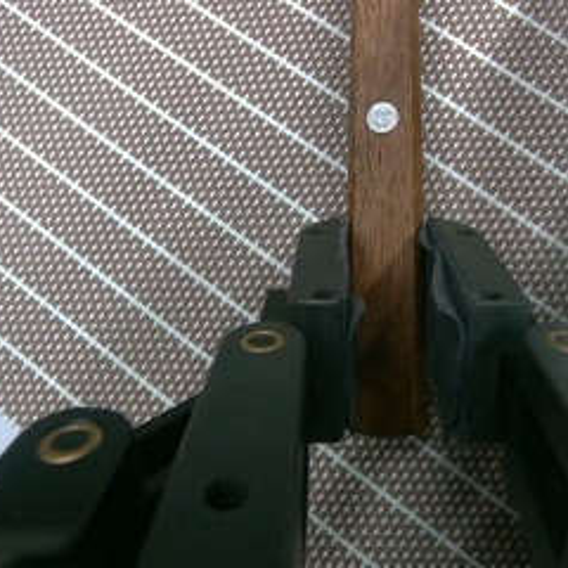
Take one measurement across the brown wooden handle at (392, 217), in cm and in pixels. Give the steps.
True span: about 1.4 cm
Endpoints: (349, 218), (422, 217)
Span in the image = sqrt((422 - 349)^2 + (218 - 217)^2) = 73 px
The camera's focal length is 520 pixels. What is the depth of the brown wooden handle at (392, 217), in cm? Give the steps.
Distance from the camera = focal length * true span / span in the image = 520 * 1.4 / 73 = 10.0 cm
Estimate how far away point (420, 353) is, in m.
0.098
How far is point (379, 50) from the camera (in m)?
0.101
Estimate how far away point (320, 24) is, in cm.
11.7
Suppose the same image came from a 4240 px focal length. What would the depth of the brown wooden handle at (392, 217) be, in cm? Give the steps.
Distance from the camera = focal length * true span / span in the image = 4240 * 1.4 / 73 = 81.3 cm
